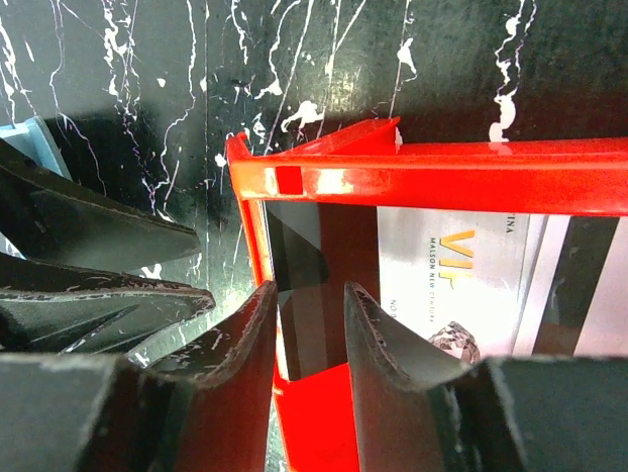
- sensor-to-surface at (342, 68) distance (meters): 0.157
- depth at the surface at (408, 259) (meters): 0.161
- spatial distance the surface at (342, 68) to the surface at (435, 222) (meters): 0.071
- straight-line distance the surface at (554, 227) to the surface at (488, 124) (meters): 0.043
